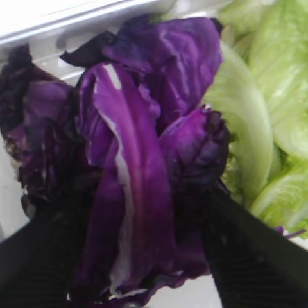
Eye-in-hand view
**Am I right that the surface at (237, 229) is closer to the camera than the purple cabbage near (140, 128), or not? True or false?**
True.

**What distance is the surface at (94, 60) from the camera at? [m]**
The surface at (94, 60) sits about 0.128m away.

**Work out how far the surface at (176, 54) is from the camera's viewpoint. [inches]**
Roughly 4.9in from the viewpoint.

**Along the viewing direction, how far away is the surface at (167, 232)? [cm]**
Looks like 13.2cm.

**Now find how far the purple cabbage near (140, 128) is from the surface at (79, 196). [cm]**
~3.5cm

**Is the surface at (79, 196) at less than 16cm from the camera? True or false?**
True.

